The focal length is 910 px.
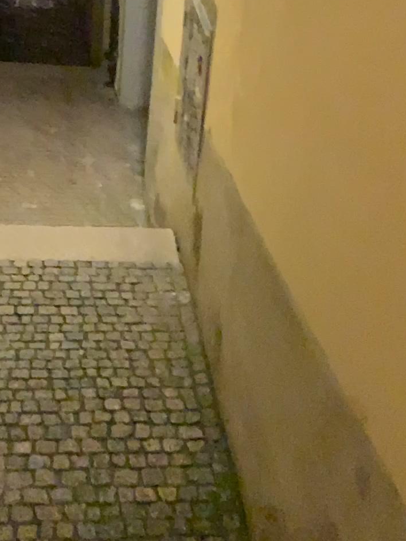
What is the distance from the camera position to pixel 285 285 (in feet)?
7.32

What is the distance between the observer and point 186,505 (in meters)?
2.70

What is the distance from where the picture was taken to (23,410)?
3001 mm

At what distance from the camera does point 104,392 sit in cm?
313

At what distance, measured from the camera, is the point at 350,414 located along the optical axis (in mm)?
1778

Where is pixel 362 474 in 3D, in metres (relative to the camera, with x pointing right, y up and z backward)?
(0.30, -0.38, -1.70)

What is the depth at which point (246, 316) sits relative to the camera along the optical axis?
2.63 m

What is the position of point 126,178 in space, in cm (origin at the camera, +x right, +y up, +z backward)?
(-42, 50, -490)

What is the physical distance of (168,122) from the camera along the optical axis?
431cm

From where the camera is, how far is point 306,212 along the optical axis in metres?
2.08

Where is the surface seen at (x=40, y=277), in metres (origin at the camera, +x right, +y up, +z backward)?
(-0.68, -0.03, -3.78)

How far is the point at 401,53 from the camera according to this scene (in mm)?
1535

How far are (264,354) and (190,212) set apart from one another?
151 cm
